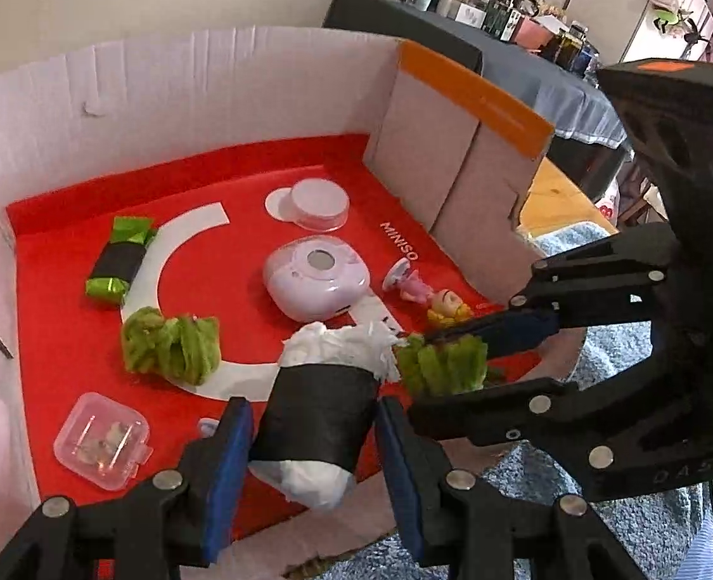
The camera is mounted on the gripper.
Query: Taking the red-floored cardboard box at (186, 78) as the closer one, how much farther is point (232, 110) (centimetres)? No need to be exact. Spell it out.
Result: three centimetres
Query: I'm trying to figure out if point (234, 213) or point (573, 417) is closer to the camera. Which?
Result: point (573, 417)
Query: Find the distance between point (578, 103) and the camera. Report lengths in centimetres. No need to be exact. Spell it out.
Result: ninety-six centimetres
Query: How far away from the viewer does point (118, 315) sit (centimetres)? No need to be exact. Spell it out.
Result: sixteen centimetres
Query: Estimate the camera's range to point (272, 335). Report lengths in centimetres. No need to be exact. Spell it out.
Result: eighteen centimetres
